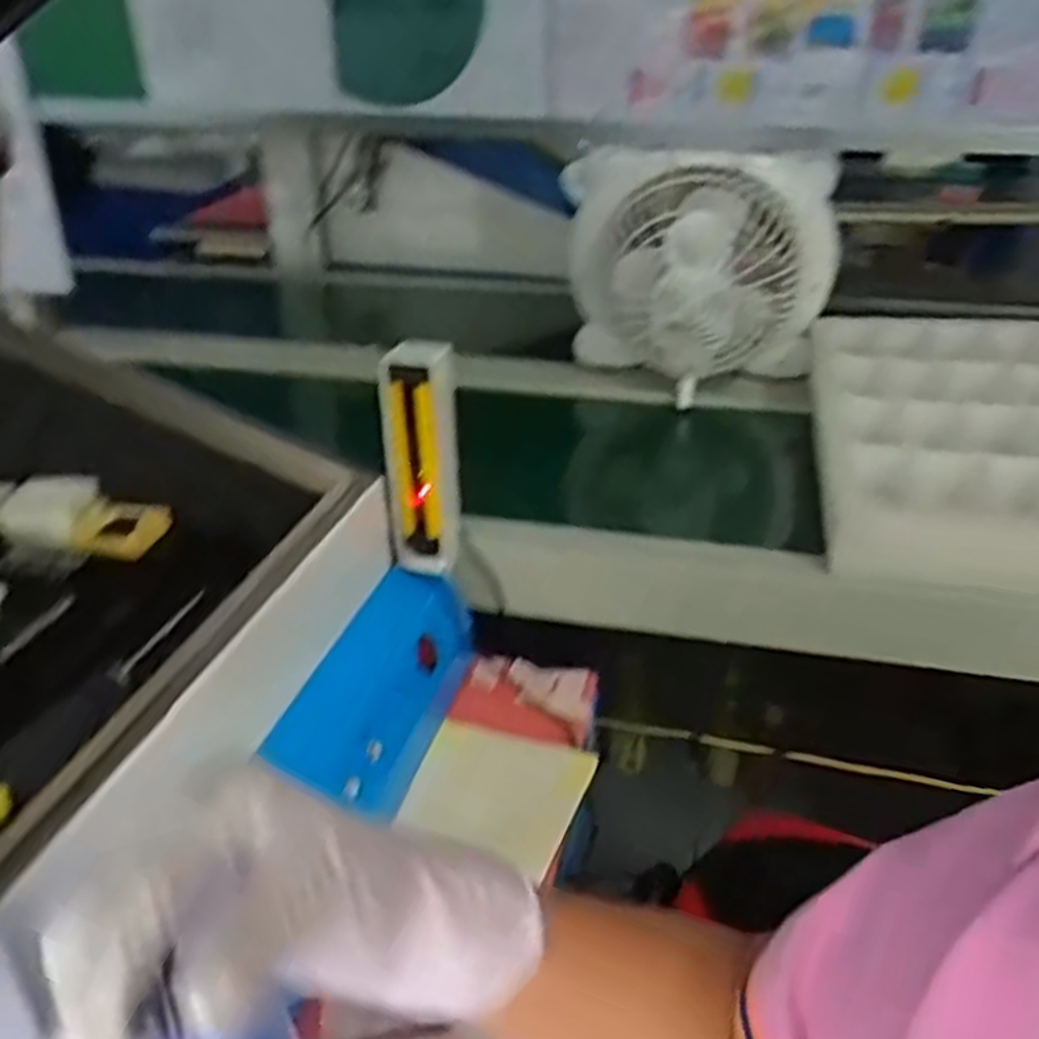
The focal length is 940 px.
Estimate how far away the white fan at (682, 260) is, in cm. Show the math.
Edge pixels: (569, 273), (838, 273)
Real size ≈ 26.1 cm
Size in the image = 838 - 569 = 269 px
Distance from the camera = focal length × real size / size in the image = 940 × 26.1 / 269 = 91.2 cm
